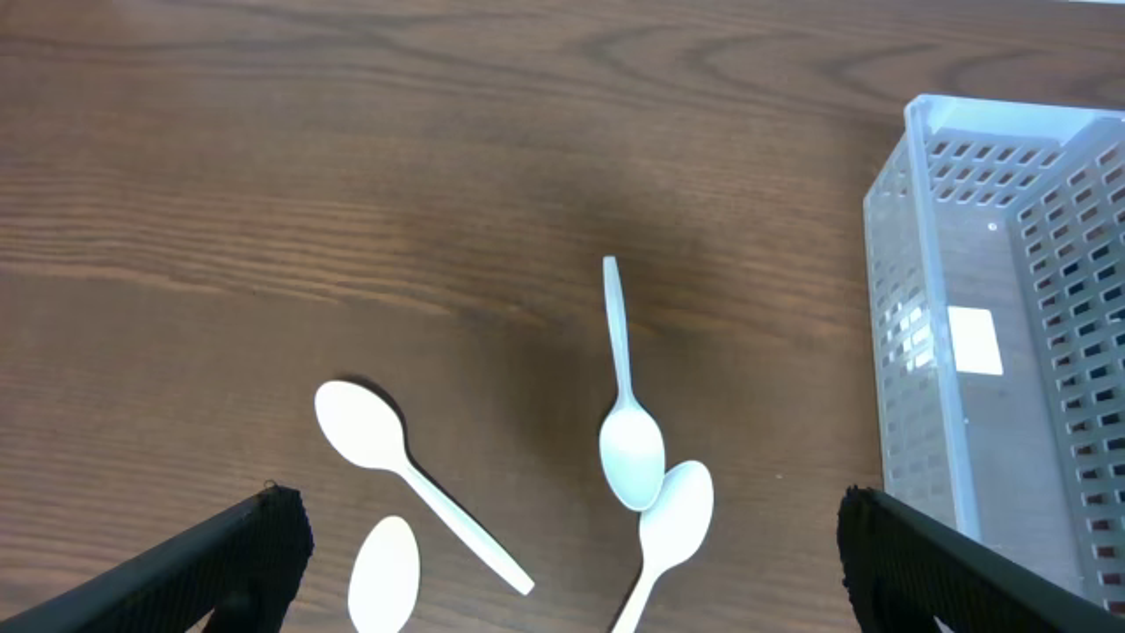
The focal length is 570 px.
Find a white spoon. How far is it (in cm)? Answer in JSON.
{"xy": [389, 570], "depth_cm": 31.2}
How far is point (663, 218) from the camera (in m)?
0.406
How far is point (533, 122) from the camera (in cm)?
44.2
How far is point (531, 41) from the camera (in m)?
0.479
